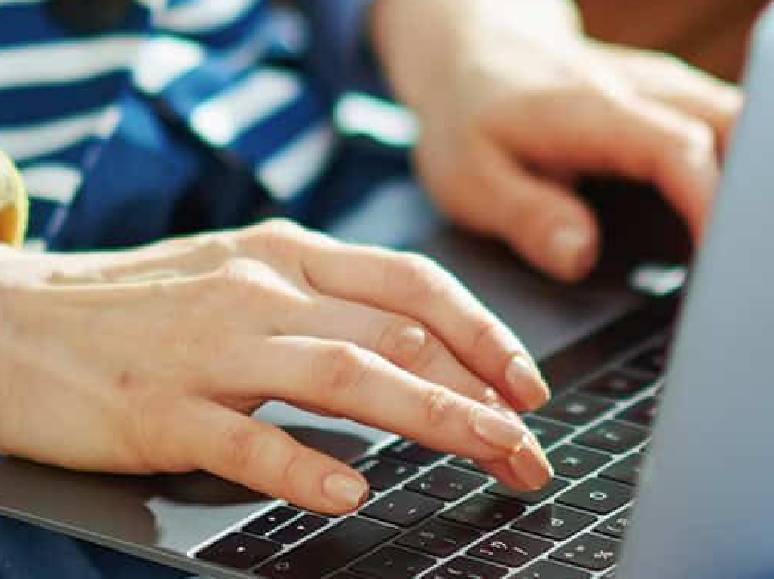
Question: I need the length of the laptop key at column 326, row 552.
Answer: ~0.033 m

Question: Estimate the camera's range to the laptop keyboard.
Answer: ~0.637 m

